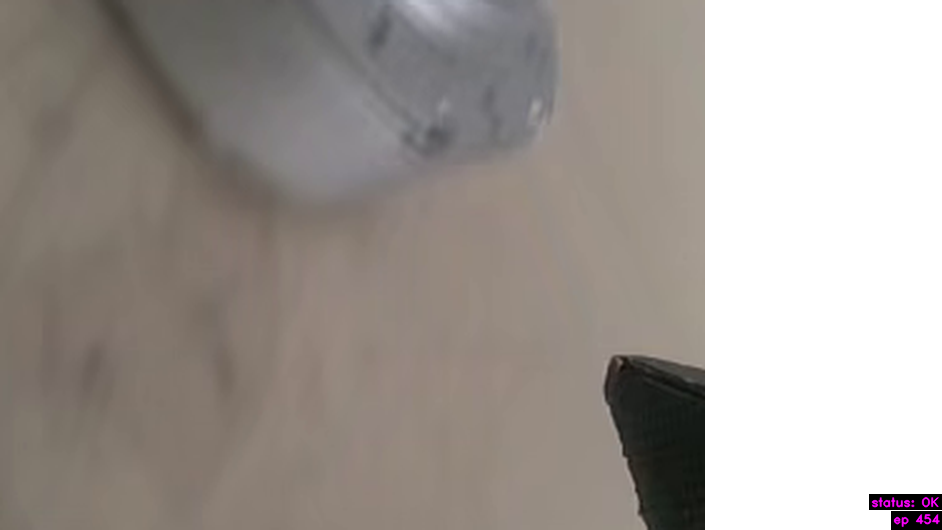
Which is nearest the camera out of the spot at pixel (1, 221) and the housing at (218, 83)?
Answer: The spot at pixel (1, 221).
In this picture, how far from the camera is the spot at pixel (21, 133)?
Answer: 4.7 inches.
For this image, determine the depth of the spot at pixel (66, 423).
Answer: 4.5 inches.
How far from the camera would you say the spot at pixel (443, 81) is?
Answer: 6.0 inches.
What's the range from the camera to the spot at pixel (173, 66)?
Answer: 5.7 inches.
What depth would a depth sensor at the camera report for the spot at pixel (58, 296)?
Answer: 4.6 inches.
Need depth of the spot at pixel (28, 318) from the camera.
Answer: 4.5 inches.
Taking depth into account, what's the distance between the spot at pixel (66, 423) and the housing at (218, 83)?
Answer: 2.2 inches.
